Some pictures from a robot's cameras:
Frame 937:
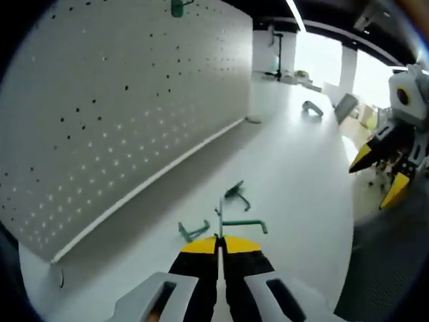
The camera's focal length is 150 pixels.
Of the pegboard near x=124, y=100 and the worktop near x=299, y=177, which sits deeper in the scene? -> the worktop
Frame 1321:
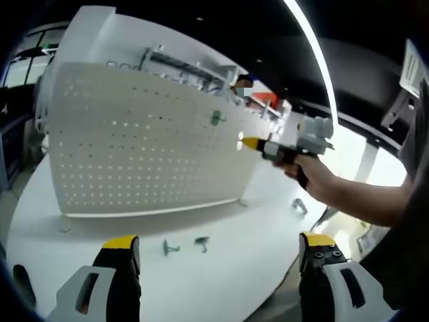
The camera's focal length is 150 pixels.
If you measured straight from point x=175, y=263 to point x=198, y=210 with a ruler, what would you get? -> 242 millimeters
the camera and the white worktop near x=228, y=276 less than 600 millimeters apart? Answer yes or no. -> yes
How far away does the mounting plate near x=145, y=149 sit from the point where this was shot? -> 324 millimeters
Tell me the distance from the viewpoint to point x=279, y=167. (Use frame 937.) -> 297 millimeters
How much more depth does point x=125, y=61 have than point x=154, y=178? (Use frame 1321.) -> 1407 millimeters
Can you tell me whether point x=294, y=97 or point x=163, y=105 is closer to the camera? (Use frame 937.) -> point x=163, y=105
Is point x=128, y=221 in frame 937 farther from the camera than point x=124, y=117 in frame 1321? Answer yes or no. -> no
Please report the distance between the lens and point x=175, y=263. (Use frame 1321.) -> 274 millimeters
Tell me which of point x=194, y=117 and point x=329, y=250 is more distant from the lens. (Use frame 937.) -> point x=194, y=117
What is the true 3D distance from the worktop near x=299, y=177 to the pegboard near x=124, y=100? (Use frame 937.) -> 341 millimeters
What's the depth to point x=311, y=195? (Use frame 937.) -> 230 millimeters
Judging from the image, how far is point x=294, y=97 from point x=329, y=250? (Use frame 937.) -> 1014 millimeters
